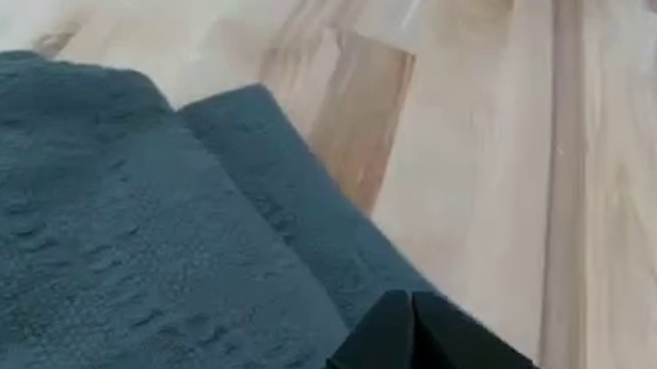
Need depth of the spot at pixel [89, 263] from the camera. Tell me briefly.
Looks like 5.2 inches.
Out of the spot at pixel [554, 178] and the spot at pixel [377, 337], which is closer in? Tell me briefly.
The spot at pixel [377, 337].
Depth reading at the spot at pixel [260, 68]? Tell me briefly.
9.7 inches or so.
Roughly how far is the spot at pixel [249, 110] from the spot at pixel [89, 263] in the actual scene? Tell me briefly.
Straight line: 3.9 inches.
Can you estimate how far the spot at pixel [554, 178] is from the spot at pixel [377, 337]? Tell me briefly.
About 7.5 inches, straight-line.
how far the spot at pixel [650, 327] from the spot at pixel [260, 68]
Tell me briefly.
Around 7.3 inches.
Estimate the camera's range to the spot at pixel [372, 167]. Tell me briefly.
Depth: 8.9 inches.
